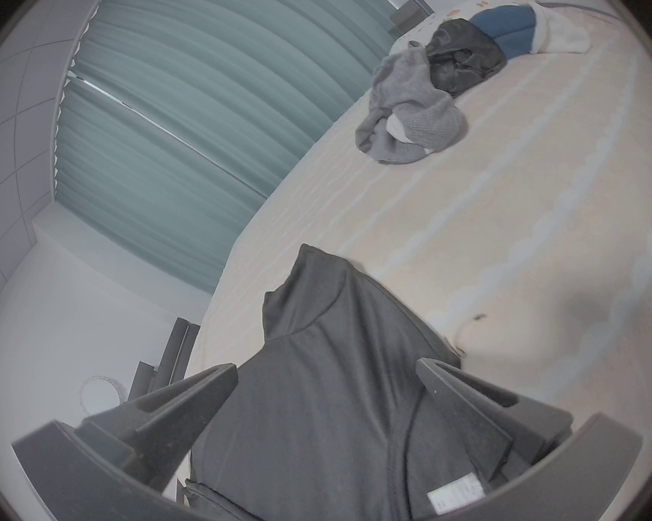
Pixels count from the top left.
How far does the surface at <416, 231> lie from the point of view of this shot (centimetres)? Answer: 18.9 centimetres
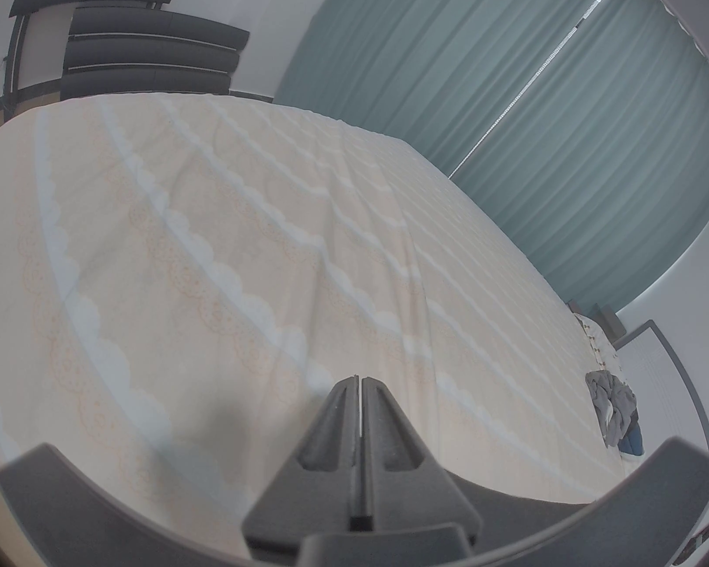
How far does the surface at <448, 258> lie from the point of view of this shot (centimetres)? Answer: 33.4 centimetres
